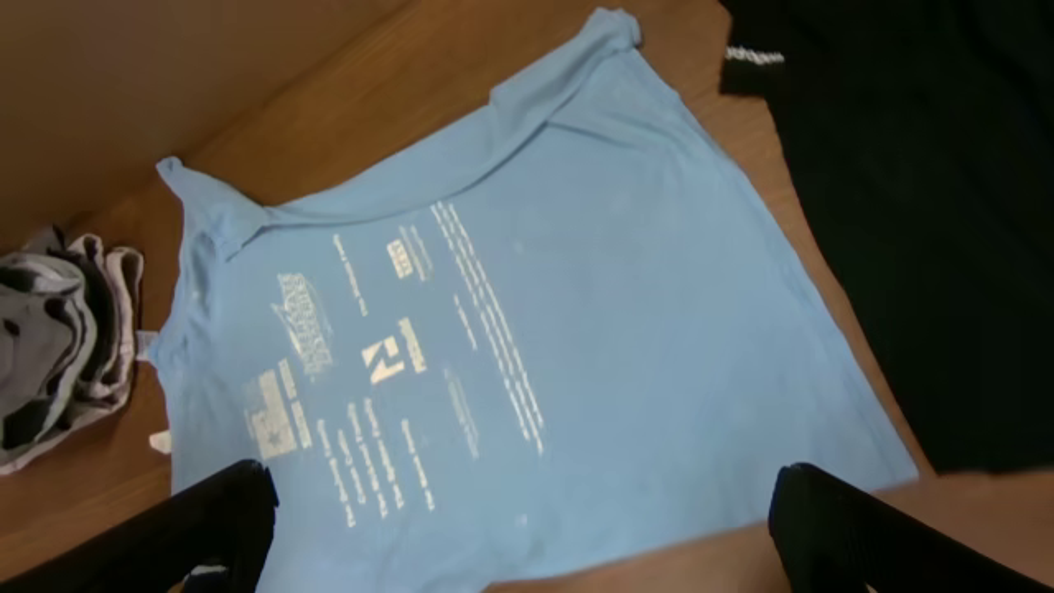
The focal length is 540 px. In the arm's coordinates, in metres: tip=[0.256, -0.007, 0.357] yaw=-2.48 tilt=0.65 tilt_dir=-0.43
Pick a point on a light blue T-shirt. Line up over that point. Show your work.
Light blue T-shirt: at (511, 343)
Where the gripper would land: (674, 397)
Offset right in the image ~ -0.146 m
Offset up in the image ~ 0.045 m
Image right, in the arm's axes = (cos(yaw), sin(yaw)) = (cos(-2.48), sin(-2.48)) = (-0.789, -0.614)
Image up, in the arm's axes = (-sin(yaw), cos(yaw)) = (0.614, -0.789)
Move = offset right * image right + offset up * image up = -0.146 * (-0.789, -0.614) + 0.045 * (0.614, -0.789) = (0.143, 0.054) m
Goal = tip + move = (0.256, -0.007) + (0.143, 0.054) = (0.399, 0.047) m
Length of the move = sqrt(0.143**2 + 0.054**2) = 0.153 m
Already lined up (within 0.02 m)? 0.153 >= 0.02, so no
